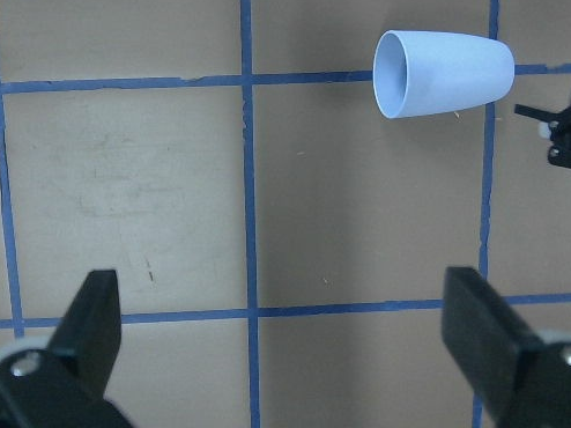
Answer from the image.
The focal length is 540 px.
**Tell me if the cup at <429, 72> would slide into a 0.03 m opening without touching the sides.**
Nope.

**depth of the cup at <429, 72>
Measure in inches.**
Approximately 17.6 in.

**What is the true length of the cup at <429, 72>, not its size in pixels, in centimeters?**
Around 11.8 cm long.

